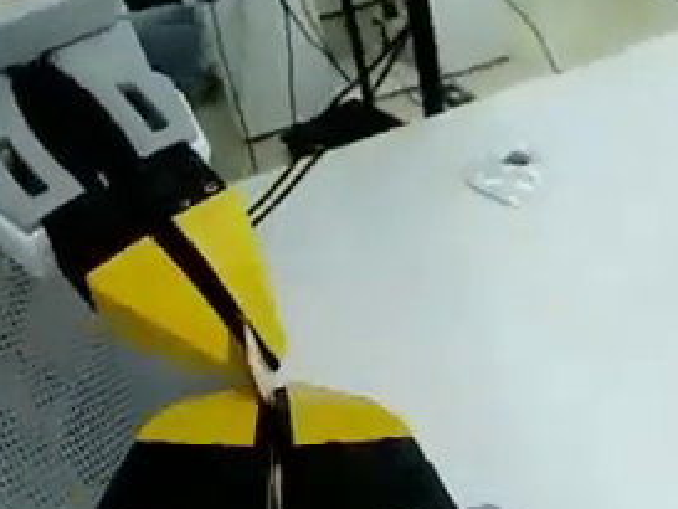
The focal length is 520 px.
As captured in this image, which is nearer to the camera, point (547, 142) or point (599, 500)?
point (599, 500)

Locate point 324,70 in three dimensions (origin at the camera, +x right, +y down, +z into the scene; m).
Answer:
(-0.047, -0.659, 1.811)

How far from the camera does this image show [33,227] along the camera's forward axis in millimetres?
126

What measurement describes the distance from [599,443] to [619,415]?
0.018 meters

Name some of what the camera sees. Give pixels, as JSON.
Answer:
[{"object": "thin gold sachet", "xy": [266, 378]}]

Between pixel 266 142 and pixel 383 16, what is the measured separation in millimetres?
690

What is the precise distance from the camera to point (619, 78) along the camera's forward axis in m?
0.434

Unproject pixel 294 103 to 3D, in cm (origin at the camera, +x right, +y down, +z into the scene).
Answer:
(-15.8, -54.5, 183.4)

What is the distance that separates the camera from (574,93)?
1.410ft

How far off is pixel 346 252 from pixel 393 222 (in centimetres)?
4.0

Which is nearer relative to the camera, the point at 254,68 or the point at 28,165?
the point at 28,165

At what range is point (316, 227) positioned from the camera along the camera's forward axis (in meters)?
0.372

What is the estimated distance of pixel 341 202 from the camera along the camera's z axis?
0.386 m

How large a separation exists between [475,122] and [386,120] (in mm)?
1295

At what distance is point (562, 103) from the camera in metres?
0.423

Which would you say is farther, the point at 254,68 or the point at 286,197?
the point at 254,68

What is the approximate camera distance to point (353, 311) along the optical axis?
31.2cm

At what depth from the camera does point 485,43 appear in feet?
6.618
